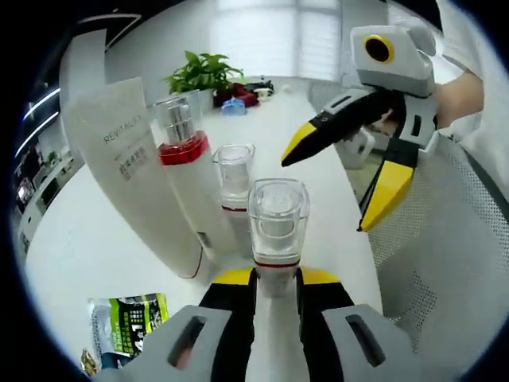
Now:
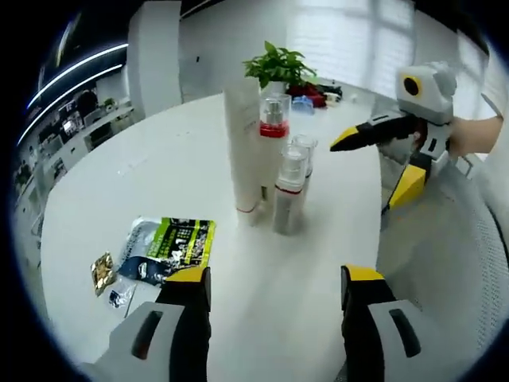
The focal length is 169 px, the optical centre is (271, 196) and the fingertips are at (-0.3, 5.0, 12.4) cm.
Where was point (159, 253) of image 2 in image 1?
[124, 346]
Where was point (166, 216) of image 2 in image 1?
[112, 297]
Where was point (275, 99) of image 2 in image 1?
[174, 101]
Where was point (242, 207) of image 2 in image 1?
[182, 273]
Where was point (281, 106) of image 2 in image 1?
[186, 109]
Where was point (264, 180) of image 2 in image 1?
[197, 223]
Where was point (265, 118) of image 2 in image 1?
[165, 136]
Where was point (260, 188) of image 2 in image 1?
[197, 235]
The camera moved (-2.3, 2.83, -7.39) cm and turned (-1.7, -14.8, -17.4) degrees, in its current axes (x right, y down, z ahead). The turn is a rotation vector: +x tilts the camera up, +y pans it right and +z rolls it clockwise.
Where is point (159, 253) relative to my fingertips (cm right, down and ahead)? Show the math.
Same point in image 1: (124, 346)
Lens distortion: too large to triangulate
Depth ≈ 18.8 cm
Right of the camera ≈ -15.6 cm
Down from the camera ≈ 8.0 cm
Offset = (right, down, depth) − fingertips = (-15.6, 8.0, 18.8) − (-0.3, 5.0, 12.4) = (-15.3, 3.0, 6.4) cm
Between the fingers? no
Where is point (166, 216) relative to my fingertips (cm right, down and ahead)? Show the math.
Same point in image 1: (112, 297)
Lens distortion: too large to triangulate
Depth ≈ 23.8 cm
Right of the camera ≈ -17.3 cm
Down from the camera ≈ 3.4 cm
Offset = (right, down, depth) − fingertips = (-17.3, 3.4, 23.8) − (-0.3, 5.0, 12.4) = (-17.0, -1.6, 11.4) cm
Between the fingers? no
